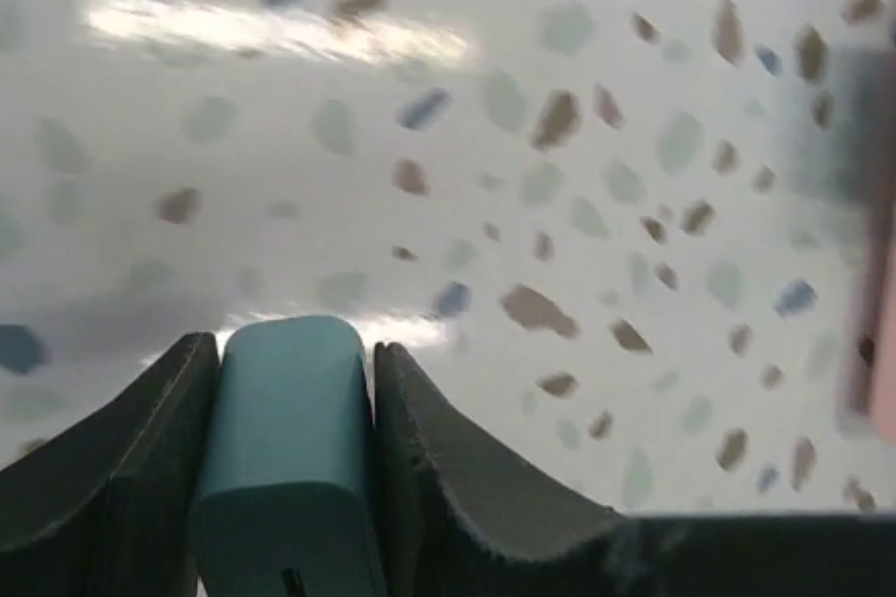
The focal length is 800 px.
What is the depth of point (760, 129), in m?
0.28
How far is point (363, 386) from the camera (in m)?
0.14
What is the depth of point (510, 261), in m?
0.24
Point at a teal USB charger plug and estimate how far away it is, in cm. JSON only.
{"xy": [282, 530], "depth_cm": 11.1}
